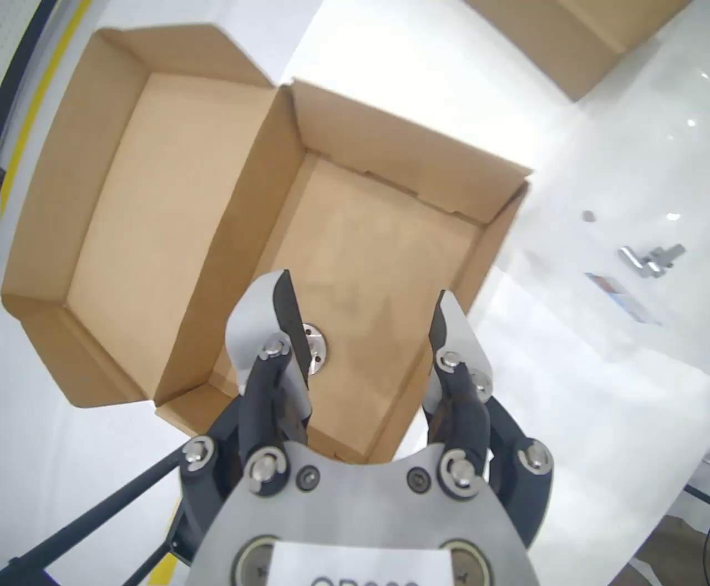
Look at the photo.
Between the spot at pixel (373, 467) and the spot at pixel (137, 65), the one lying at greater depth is the spot at pixel (137, 65).
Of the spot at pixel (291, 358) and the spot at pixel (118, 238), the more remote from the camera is the spot at pixel (118, 238).
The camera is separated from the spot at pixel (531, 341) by 0.262m.
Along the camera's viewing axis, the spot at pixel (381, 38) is 0.268m out.
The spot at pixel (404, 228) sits 0.277m from the camera.
